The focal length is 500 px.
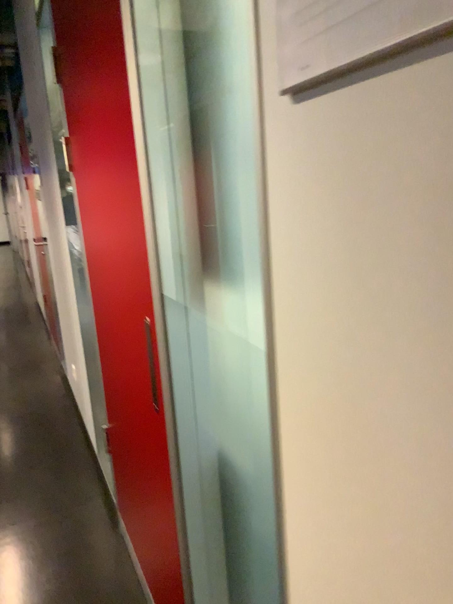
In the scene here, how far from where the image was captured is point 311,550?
56 centimetres

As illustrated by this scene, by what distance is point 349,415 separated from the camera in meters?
0.46

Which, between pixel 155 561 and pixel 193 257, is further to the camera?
pixel 155 561

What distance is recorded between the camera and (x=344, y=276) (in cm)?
44

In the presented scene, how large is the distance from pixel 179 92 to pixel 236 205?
241mm

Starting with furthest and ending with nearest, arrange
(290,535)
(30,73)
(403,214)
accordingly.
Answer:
(30,73) > (290,535) > (403,214)

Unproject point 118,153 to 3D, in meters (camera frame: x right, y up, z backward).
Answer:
(-0.25, 0.32, -1.15)

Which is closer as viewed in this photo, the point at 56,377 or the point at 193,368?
the point at 193,368

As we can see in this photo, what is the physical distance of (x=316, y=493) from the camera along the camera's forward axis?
0.53 m

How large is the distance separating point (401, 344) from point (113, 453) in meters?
1.62

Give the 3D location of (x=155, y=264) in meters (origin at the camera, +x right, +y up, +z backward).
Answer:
(-0.14, 0.06, -1.02)

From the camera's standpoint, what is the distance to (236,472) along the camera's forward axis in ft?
3.48

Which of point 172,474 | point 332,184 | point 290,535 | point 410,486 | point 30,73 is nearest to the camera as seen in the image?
point 410,486

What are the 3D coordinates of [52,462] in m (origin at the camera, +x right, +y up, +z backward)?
(-0.96, -0.93, -2.78)

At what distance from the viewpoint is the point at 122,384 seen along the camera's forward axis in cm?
153

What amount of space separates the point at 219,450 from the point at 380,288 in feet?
2.48

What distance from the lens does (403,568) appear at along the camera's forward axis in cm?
42

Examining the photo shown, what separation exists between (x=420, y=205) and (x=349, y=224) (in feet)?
0.27

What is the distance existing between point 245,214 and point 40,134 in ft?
5.76

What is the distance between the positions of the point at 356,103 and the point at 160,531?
4.11ft

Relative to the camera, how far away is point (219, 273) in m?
0.98

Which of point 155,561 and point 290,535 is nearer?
point 290,535

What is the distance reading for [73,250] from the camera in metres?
2.65
